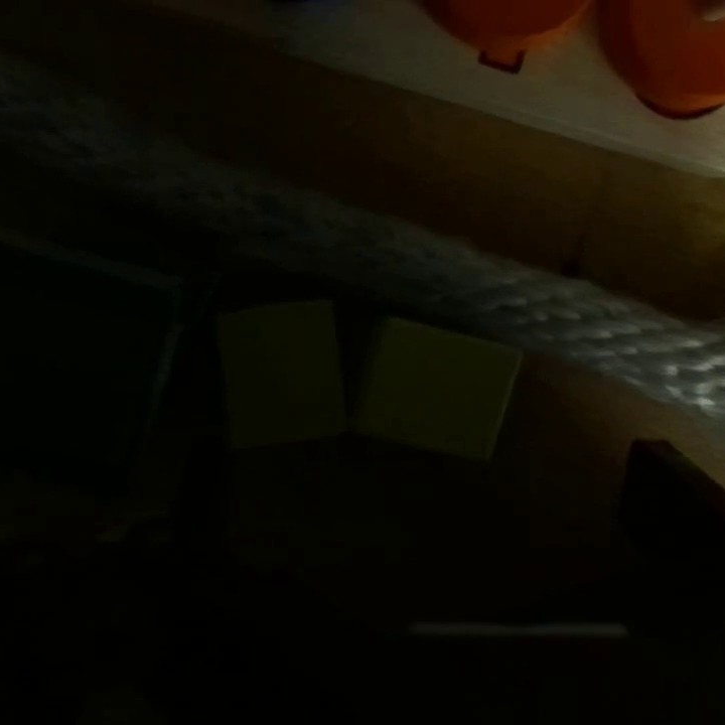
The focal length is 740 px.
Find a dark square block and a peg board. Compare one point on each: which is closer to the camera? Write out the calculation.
Dark square block: pixel (41, 357), depth ≈ 12.2 cm
Peg board: pixel (710, 152), depth ≈ 16.3 cm
Compare the depths: 12.2 < 16.3
Answer: dark square block
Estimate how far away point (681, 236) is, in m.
0.178
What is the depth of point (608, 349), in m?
0.167
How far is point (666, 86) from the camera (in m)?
0.150
